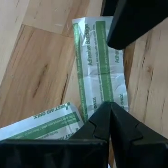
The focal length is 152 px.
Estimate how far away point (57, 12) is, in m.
0.105
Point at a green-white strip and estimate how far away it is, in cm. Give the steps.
Location: (102, 95)
Edge pixels: (94, 17), (103, 101)
Size in pixels = √((103 - 94)² + (101 - 17)²) = 84 px
Real size ≈ 5.9 cm
Distance = focal length × real size / size in pixels = 152 × 5.9 / 84 = 10.7 cm
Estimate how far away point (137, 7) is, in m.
0.071
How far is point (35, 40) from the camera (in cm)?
10.1
